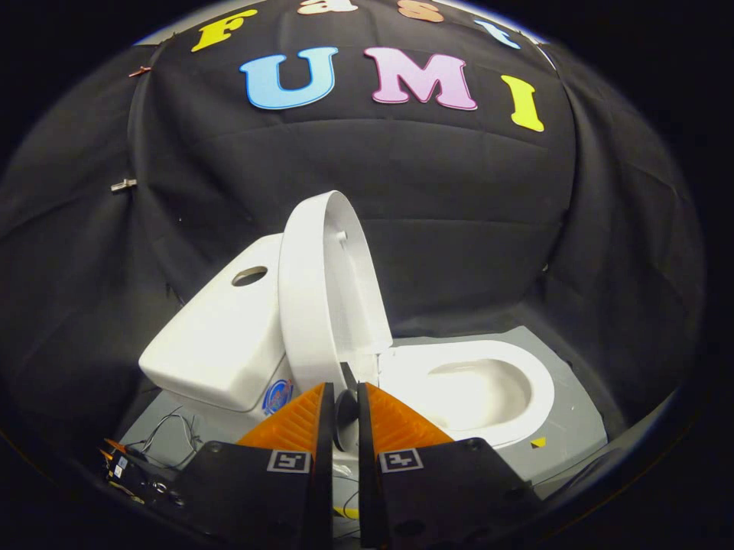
Prompt: Point to a black cloth wall. If it isn't there, say 'not visible'.
Response: 463,229

Prompt: How far away from the viewer does the spot at pixel 199,237 sit? Use cm.
Response: 78.5

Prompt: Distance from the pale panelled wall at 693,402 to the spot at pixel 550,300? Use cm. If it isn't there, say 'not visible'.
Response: not visible

Prompt: Estimate how far from the lens the spot at pixel 502,256 is. Use cm.
Response: 92.9

